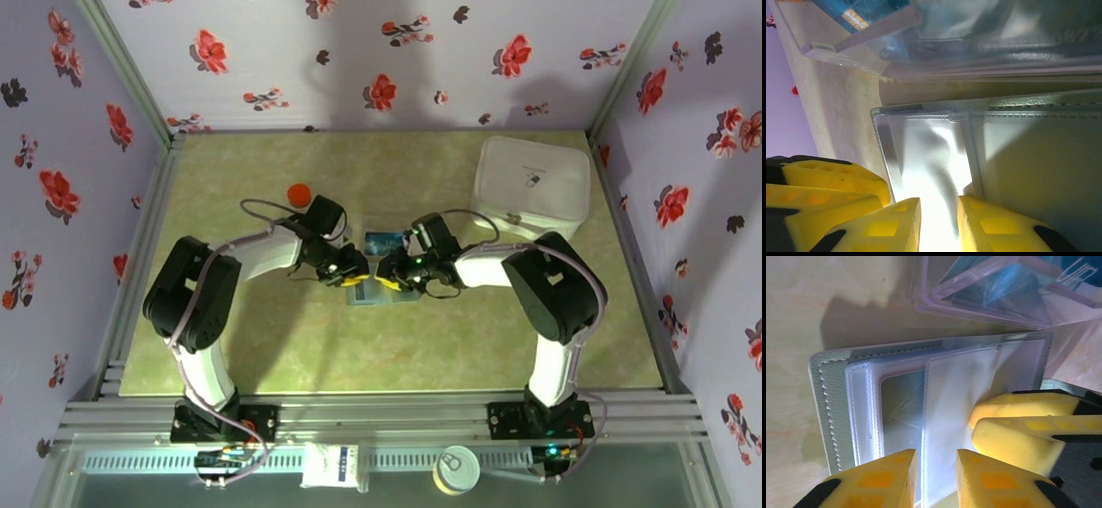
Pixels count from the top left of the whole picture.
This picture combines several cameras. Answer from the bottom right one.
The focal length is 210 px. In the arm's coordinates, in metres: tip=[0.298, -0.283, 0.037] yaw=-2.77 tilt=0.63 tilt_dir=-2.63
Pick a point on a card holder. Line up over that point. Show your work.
Card holder: pixel (832, 414)
Spot straight below the gripper: (920, 430)
Error right in the picture ≈ -0.037 m
Error up in the picture ≈ 0.020 m
Picture right, in the arm's axes = (cos(yaw), sin(yaw)) = (cos(-2.77), sin(-2.77)) = (-0.932, -0.363)
Picture up, in the arm's axes = (-sin(yaw), cos(yaw)) = (0.363, -0.932)
Move = error right × picture right + error up × picture up = -0.037 × (-0.932, -0.363) + 0.020 × (0.363, -0.932) = (0.042, -0.005) m
Target = tip + move = (0.298, -0.283) + (0.042, -0.005) = (0.340, -0.288) m
Distance to move = √(0.042² + (-0.005)²) = 0.042 m
Lined up already (within 0.02 m)? 0.042 ≥ 0.02, so no
